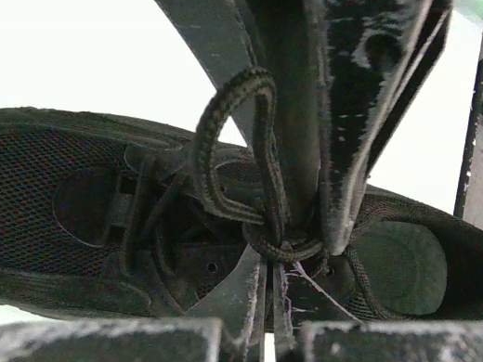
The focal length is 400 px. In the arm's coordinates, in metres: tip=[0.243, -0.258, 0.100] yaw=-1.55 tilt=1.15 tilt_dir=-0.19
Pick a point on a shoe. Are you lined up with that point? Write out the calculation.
Shoe: pixel (21, 187)
Spot straight below the gripper: (271, 247)
Gap right in the image ≈ -0.086 m
Gap up in the image ≈ 0.020 m
Image right, in the arm's axes = (cos(yaw), sin(yaw)) = (cos(-1.55), sin(-1.55)) = (0.021, -1.000)
Image up, in the arm's axes = (-sin(yaw), cos(yaw)) = (1.000, 0.021)
Move = gap right × image right + gap up × image up = -0.086 × (0.021, -1.000) + 0.020 × (1.000, 0.021) = (0.018, 0.086) m
Target = tip + move = (0.243, -0.258) + (0.018, 0.086) = (0.261, -0.172) m
Distance to move = √(0.018² + 0.086²) = 0.088 m
Lined up (within 0.02 m)? 0.088 ≥ 0.02, so no
